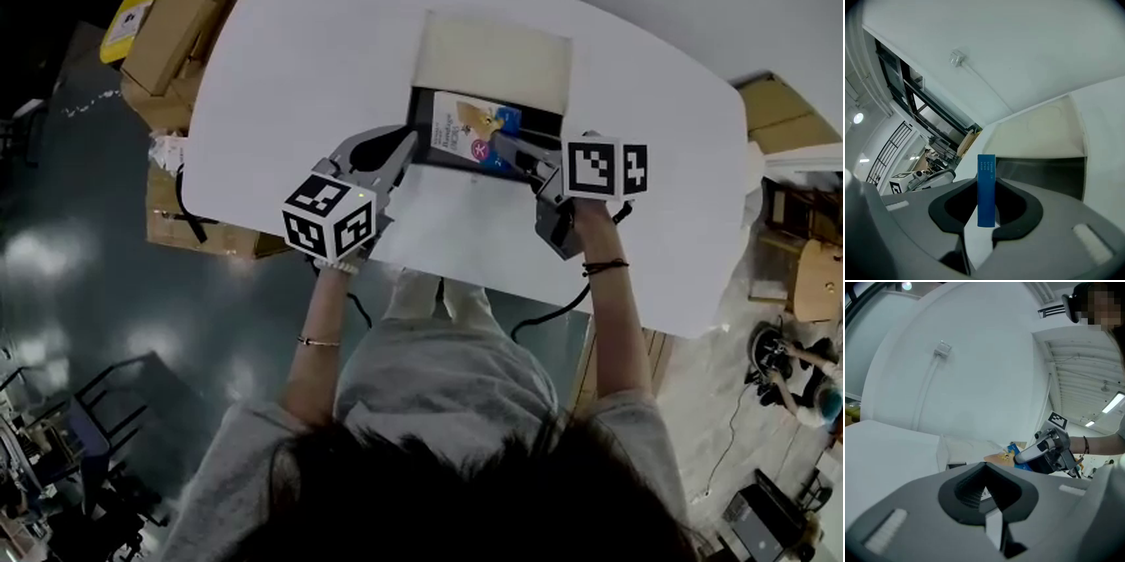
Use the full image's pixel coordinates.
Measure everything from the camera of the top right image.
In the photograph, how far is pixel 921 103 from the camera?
2313 millimetres

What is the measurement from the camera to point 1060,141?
95 millimetres

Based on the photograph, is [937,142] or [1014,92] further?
[937,142]

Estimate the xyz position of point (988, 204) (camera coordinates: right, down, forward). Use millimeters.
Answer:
(4, 79, 87)

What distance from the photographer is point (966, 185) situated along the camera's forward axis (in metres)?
0.081

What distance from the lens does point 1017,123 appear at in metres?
0.218

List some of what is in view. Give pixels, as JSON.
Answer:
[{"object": "open box", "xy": [1045, 172]}]

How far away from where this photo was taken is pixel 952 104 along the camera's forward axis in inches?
52.47

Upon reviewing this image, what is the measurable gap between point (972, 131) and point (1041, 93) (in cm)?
65.9

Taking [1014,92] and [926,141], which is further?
[926,141]

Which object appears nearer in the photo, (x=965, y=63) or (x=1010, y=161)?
(x=1010, y=161)

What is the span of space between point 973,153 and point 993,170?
47.9 cm

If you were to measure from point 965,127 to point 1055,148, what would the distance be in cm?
172.7

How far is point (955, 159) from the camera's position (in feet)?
11.891

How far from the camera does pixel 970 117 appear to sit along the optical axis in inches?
31.42

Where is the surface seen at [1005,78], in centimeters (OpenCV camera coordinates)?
(11.3, -33.8, 38.1)

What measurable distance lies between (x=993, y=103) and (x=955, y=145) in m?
3.100

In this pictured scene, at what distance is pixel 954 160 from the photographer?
3667 millimetres
